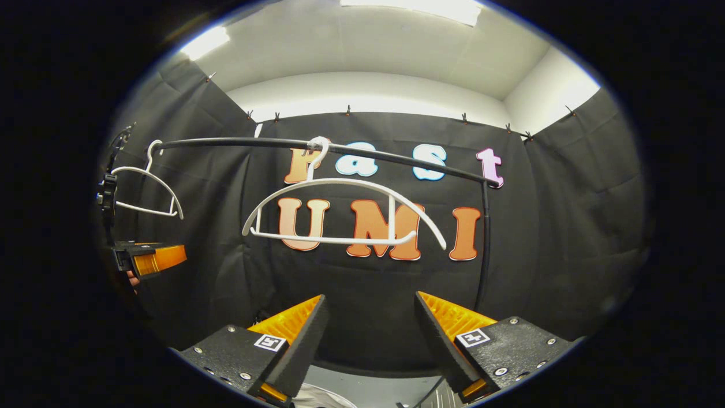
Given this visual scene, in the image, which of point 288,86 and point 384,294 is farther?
point 288,86

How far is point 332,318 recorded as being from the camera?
33.18 inches

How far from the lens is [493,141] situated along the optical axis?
101.2cm

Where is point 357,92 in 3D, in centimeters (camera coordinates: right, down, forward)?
(-6.1, -125.8, 151.9)

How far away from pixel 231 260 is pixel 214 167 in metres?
0.69

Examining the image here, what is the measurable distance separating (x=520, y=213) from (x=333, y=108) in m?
1.67

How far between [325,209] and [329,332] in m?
0.84

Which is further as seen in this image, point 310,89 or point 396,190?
point 310,89

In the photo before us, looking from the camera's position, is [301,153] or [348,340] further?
[301,153]

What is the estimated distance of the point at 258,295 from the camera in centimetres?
99.1

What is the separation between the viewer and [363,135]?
1148mm

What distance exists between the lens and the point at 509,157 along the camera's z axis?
94.1cm

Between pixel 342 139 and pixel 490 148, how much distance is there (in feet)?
3.37

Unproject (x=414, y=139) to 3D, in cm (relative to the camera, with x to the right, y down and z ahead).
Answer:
(33.4, -48.0, 110.6)

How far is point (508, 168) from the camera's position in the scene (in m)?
0.92

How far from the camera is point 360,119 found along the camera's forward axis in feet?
3.95

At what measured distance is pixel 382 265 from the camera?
89.7 centimetres
